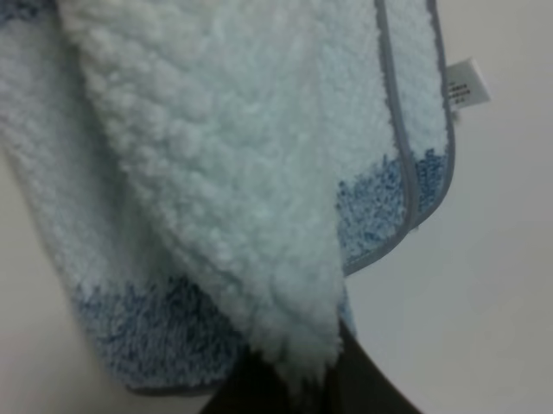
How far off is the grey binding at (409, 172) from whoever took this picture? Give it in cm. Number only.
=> 22.4
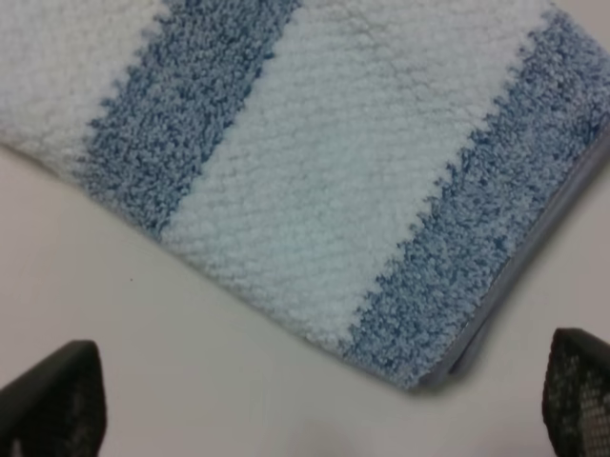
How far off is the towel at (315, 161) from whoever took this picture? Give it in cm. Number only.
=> 24.6
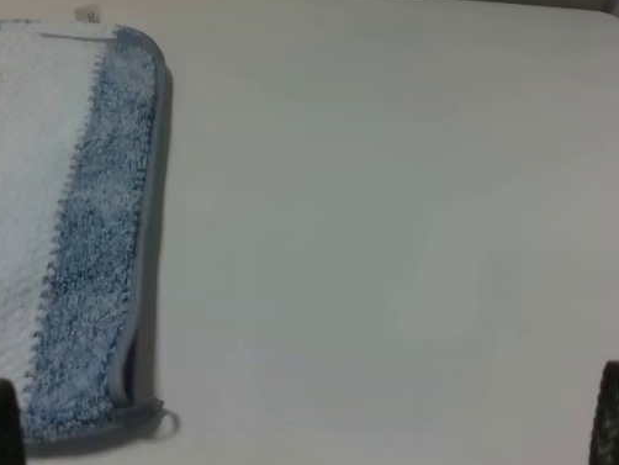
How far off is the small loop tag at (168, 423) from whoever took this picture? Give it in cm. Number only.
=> 38.6
